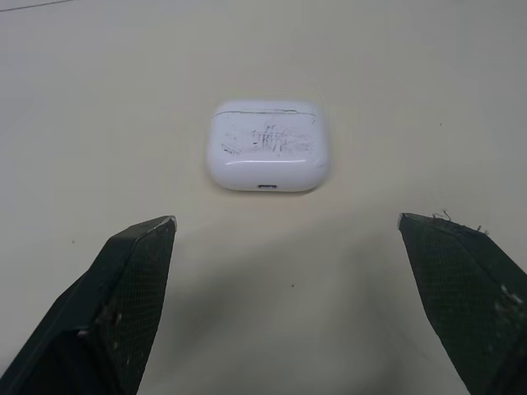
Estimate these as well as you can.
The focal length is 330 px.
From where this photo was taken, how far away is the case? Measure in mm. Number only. 123
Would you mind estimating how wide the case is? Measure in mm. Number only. 47
